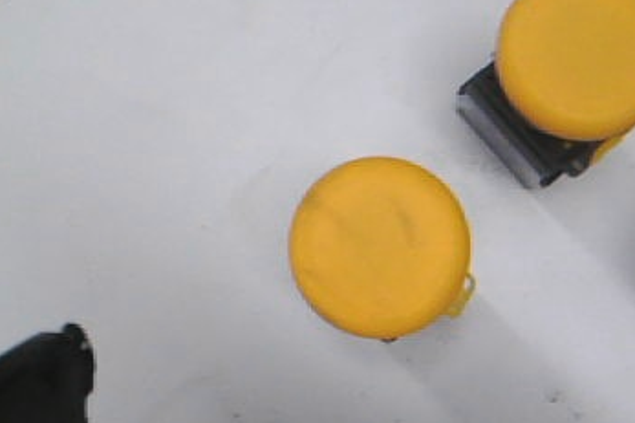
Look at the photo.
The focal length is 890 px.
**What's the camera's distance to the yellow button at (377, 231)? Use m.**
0.186 m

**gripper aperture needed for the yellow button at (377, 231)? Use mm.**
37 mm

